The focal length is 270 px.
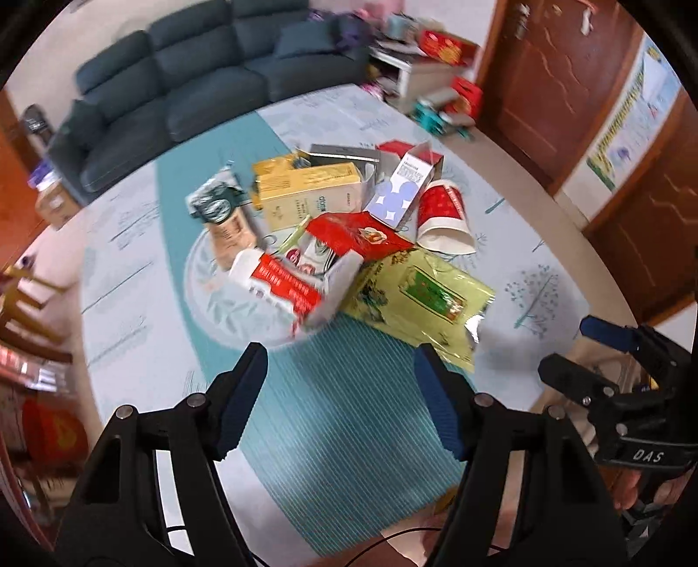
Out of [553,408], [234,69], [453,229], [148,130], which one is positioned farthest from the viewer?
[234,69]

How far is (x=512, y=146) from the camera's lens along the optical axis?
1.59m

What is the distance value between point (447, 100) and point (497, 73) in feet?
1.90

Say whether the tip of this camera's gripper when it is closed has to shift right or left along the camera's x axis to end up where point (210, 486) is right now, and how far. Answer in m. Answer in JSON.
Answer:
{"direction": "left", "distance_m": 0.031}

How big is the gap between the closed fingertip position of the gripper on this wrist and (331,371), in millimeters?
133

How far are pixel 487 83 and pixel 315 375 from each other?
225.7 centimetres

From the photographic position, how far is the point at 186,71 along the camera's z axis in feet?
4.04

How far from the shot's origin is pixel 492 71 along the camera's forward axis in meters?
1.31

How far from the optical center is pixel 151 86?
1.15m

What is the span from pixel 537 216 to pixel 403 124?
1.33 metres

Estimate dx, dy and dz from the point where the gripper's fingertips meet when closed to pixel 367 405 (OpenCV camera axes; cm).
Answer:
(2.4, 9.0, 10.4)

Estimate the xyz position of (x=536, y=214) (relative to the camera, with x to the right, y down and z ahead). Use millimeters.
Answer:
(1171, -366, 1276)

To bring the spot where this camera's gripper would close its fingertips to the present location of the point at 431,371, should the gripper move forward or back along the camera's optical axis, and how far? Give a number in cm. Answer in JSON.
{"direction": "back", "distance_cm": 3.4}

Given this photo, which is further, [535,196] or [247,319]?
[535,196]

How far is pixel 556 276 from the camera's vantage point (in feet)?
1.00

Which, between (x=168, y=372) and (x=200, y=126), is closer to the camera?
(x=168, y=372)

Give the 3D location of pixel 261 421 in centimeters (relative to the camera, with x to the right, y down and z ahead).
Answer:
(-7.8, 14.1, 22.4)

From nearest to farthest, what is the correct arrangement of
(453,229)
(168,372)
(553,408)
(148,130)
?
(553,408)
(168,372)
(453,229)
(148,130)

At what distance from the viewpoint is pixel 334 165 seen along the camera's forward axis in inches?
11.95

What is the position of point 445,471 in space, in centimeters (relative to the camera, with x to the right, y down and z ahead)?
(10.4, 19.6, 20.0)

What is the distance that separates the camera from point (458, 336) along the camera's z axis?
0.834 feet

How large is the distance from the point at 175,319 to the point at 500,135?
7.593 ft

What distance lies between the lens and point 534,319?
0.28 metres

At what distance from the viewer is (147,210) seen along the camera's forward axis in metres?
0.35

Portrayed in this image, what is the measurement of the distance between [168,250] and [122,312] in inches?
4.33

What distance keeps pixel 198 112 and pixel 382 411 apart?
60.82 inches

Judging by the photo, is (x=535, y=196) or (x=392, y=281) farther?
(x=535, y=196)
